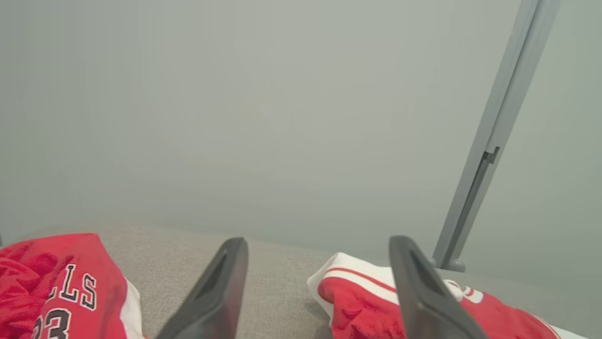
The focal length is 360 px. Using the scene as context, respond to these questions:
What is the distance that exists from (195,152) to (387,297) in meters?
0.556

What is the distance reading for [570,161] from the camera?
68.8cm

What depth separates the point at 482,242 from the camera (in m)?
0.744

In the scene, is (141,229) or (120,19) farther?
(120,19)

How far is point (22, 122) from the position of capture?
69.2 centimetres

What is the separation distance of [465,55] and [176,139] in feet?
1.792

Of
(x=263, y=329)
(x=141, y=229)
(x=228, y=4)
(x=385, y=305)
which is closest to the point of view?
(x=385, y=305)

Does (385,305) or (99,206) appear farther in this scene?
(99,206)

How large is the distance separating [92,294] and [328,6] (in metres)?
0.568

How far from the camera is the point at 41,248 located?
0.937 ft

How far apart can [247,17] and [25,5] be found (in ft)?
1.194

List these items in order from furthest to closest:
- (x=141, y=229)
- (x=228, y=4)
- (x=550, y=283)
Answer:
(x=550, y=283) → (x=228, y=4) → (x=141, y=229)

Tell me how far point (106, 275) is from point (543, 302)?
47.5 centimetres

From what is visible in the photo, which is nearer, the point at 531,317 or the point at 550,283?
the point at 531,317

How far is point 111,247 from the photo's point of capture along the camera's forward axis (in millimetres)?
385

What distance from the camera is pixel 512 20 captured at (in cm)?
62.9

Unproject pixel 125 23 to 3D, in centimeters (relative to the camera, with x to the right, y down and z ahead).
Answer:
(-28.9, -24.0, 64.7)

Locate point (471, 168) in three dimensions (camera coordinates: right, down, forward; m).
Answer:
(0.341, -0.003, 0.698)

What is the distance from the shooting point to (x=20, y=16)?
0.646 metres

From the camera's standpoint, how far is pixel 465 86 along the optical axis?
2.161ft

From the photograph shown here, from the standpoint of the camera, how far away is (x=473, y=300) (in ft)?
1.032

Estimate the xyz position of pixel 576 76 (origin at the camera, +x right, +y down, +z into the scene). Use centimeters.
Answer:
(51.3, -17.6, 64.8)

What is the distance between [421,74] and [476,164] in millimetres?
213
